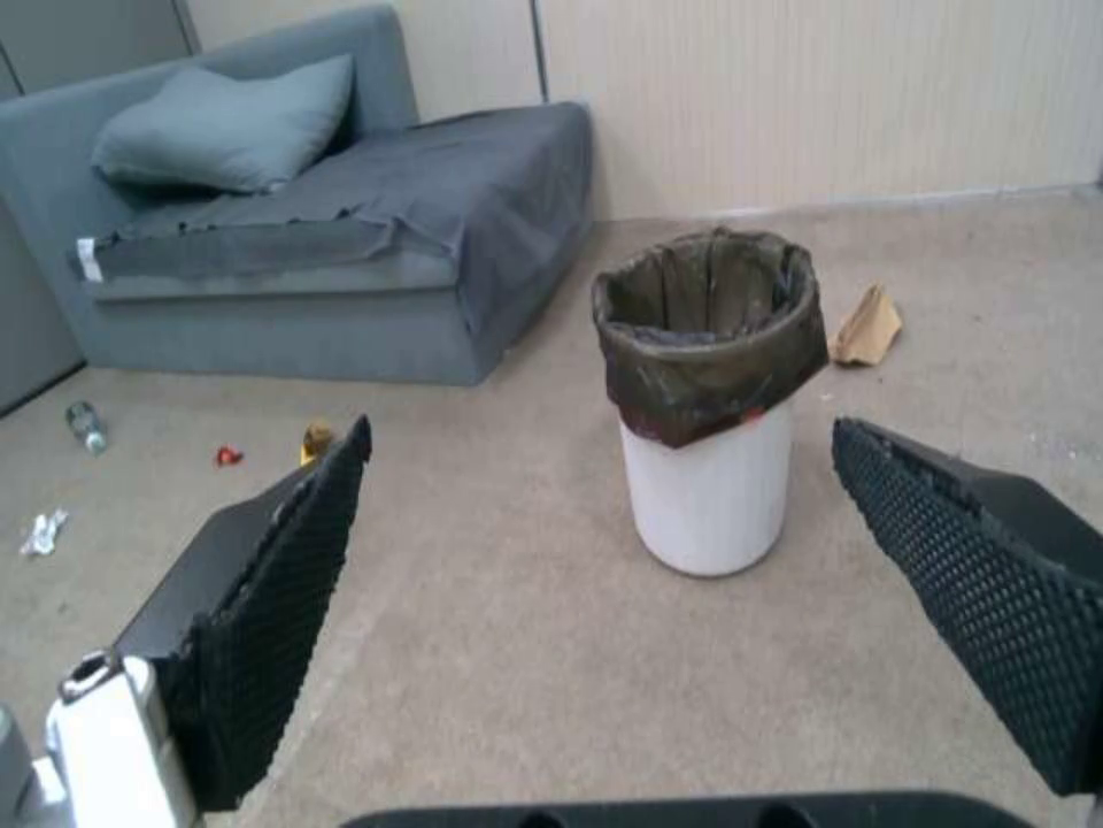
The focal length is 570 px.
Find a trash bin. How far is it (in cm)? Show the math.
Location: (714, 444)
Endpoints: (620, 419), (799, 387)
Span in pixels = √((799 − 620)² + (419 − 387)²) = 182 px
Real span ≈ 19.4 cm
Depth = focal length × real span / span in pixels = 570 × 19.4 / 182 = 60.8 cm
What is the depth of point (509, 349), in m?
1.256
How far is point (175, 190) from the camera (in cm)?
160.8
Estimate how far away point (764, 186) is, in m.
1.567
